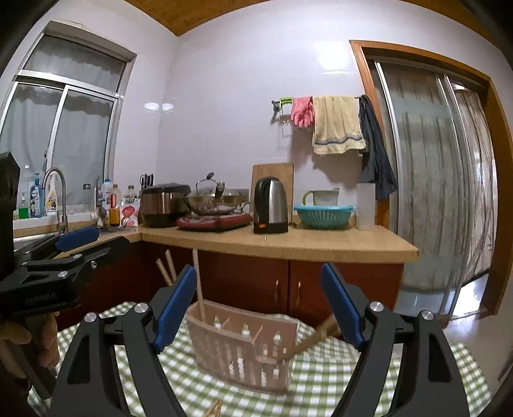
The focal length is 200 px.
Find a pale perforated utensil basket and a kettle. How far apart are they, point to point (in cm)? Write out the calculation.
Pale perforated utensil basket: pixel (237, 358), depth: about 24.3 cm
Kettle: pixel (269, 197), depth: about 76.8 cm
Offset in the image plane: about 30.1 cm
Depth offset = 76.8 - 24.3 = 52.5 cm
Total distance = sqrt(offset in the image plane^2 + depth offset^2) = sqrt(30.1^2 + 52.5^2) = 60.5 cm
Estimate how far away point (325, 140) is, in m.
0.976
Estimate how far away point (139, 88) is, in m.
1.221
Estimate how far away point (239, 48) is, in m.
1.189
